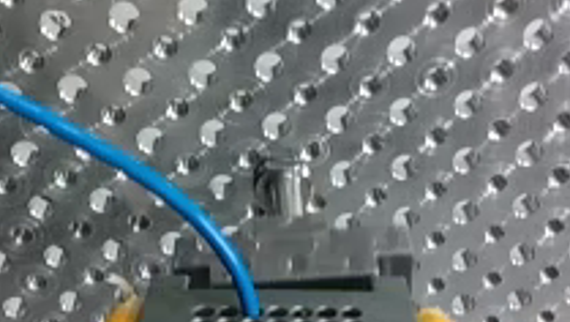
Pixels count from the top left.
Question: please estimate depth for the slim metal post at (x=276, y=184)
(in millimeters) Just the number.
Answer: 259

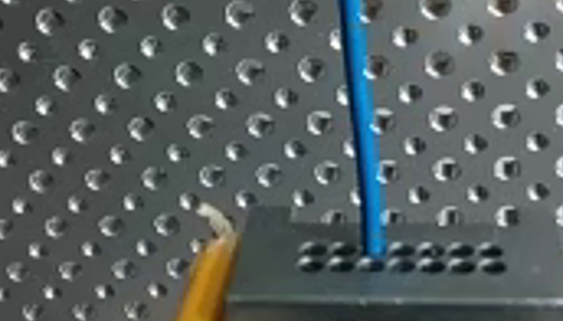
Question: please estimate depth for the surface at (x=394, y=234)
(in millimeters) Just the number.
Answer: 125

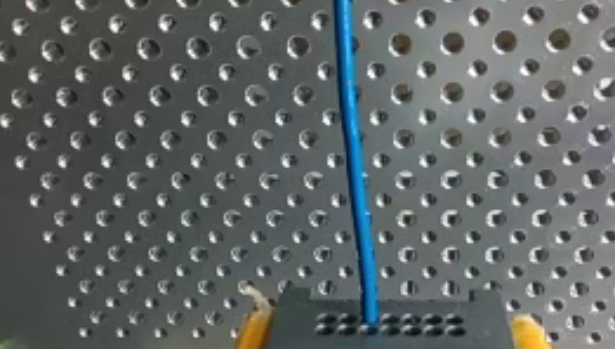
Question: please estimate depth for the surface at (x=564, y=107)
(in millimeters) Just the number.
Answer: 279

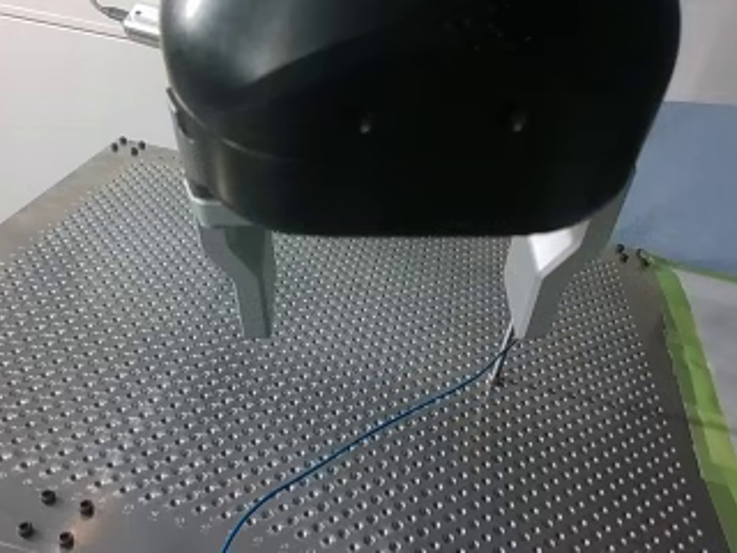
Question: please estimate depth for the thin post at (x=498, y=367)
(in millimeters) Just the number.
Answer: 720

